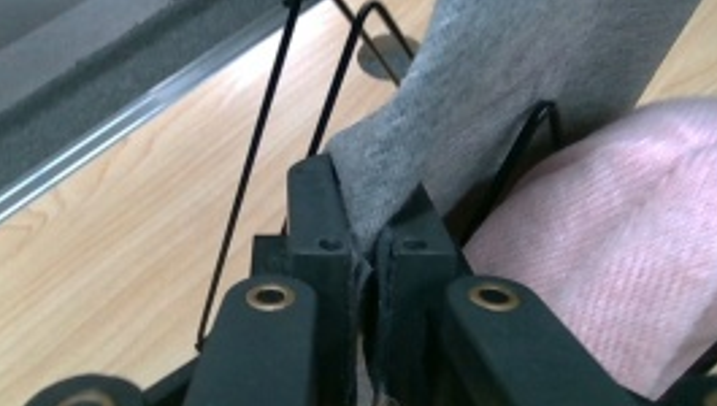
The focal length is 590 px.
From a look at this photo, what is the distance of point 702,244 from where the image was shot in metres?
0.12

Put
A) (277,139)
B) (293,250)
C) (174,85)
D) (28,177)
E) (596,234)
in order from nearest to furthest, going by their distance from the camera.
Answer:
(293,250)
(596,234)
(277,139)
(28,177)
(174,85)

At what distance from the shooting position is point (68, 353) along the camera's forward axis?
0.30 metres

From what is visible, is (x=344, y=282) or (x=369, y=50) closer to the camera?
(x=344, y=282)

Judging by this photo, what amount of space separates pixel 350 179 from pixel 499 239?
0.207 feet

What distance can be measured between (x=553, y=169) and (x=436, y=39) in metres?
0.07

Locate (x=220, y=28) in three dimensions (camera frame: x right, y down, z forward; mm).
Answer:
(-325, -410, 1327)

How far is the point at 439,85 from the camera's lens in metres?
0.08

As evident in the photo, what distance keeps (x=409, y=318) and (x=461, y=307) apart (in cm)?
1.3

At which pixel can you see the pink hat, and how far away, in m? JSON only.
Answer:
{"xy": [661, 223], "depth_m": 0.123}

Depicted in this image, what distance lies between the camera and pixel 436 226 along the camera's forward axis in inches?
3.56

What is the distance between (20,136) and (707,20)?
118.7cm

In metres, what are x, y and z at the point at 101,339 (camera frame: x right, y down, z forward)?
(-0.138, 0.074, 0.304)

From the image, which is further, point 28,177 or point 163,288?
point 28,177

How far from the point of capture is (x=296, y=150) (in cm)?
37.6

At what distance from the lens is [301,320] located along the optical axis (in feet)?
0.23

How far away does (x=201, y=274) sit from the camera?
0.33 meters

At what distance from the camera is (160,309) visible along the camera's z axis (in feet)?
1.03
